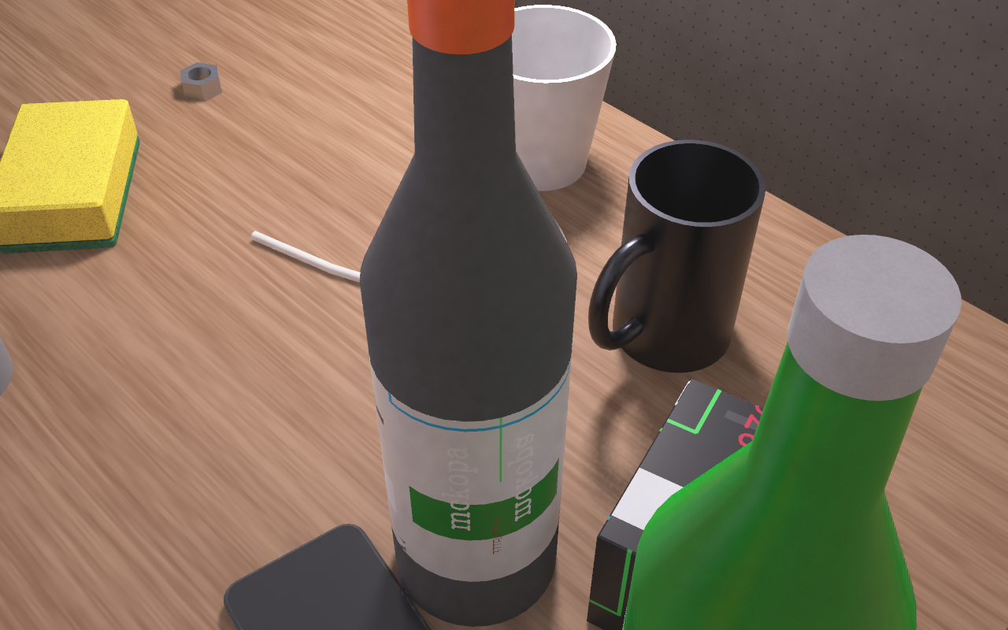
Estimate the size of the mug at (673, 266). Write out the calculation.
Physical size: about 12.4 cm
Edges: (648, 367), (705, 141)
Size in the image = sqrt((705 - 648)^2 + (367 - 141)^2) = 233 px
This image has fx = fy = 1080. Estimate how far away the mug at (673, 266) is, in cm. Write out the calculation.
Depth = focal length * physical size / size in the image = 1080 * 12.4 / 233 = 57.5 cm
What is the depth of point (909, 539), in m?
0.520
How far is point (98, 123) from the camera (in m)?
0.686
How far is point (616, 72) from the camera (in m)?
0.855
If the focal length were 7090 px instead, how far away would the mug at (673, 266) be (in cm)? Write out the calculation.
Depth = focal length * physical size / size in the image = 7090 * 12.4 / 233 = 377.3 cm
